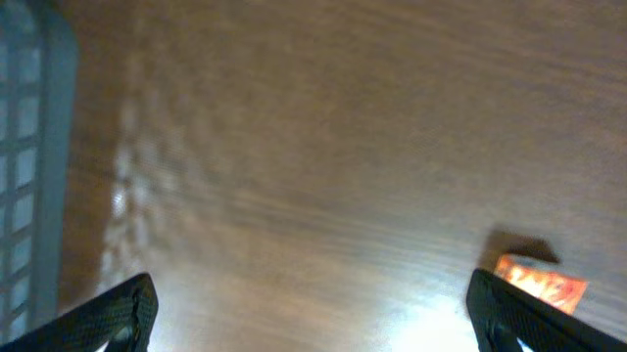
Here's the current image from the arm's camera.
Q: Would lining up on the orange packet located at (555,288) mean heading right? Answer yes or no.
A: yes
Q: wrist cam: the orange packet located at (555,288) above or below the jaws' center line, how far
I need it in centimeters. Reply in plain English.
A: That's 10.4cm down, gripper frame.
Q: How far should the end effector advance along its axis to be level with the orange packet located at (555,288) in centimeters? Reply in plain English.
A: About 10.1cm.
